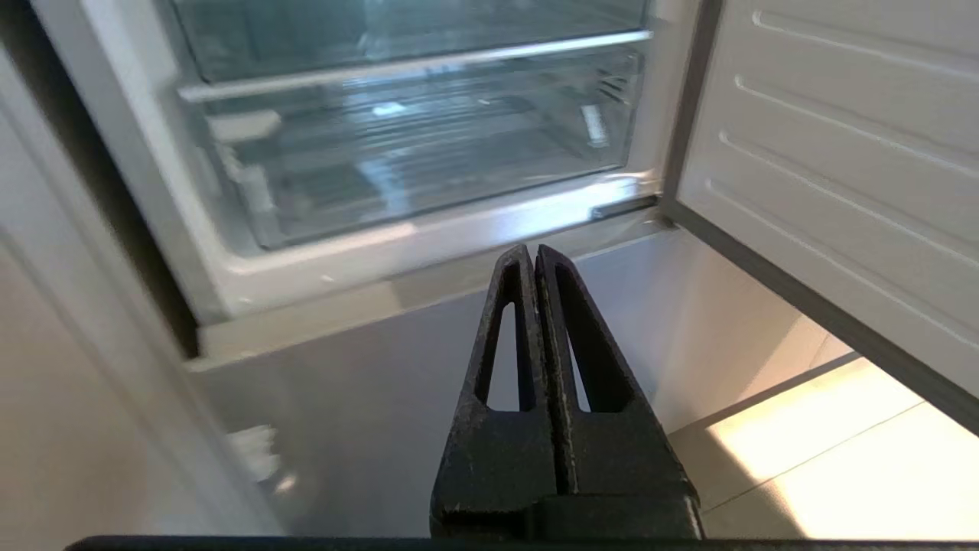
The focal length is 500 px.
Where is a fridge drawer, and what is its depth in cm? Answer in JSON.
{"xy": [352, 154], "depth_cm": 48.7}
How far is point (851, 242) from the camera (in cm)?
39.8
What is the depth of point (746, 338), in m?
0.972
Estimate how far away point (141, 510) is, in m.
0.636
